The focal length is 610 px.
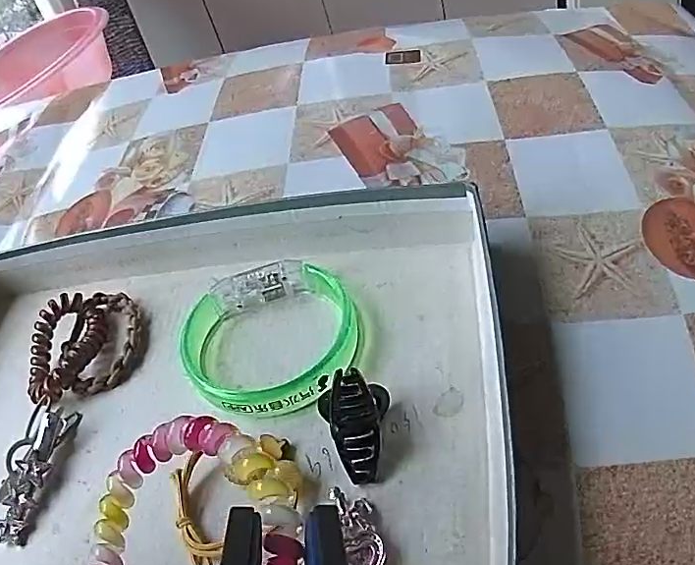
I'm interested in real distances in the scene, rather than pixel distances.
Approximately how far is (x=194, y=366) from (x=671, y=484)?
19.5 cm

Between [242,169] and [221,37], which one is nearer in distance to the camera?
[242,169]

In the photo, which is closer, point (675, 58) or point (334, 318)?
point (334, 318)

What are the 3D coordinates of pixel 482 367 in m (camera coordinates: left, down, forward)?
(-0.054, 0.033, 0.234)

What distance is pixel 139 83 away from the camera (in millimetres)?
495

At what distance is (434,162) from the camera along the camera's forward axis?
331mm

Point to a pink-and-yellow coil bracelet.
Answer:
(113,521)

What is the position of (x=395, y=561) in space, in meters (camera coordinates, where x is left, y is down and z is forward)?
(-0.018, 0.093, 0.188)

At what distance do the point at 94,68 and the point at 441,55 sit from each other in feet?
2.635

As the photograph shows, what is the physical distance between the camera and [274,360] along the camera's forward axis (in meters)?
0.255

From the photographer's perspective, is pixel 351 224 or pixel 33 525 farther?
pixel 351 224

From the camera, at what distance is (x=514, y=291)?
10.25 inches

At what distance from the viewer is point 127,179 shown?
38.4cm

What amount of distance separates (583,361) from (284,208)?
14.8 centimetres

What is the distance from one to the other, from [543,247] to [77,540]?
0.244 meters

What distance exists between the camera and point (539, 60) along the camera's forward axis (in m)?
0.383

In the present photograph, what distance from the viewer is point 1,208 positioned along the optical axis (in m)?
0.403

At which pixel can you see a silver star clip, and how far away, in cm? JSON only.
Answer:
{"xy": [34, 481], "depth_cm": 22.4}

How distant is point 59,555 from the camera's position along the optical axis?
20.7cm
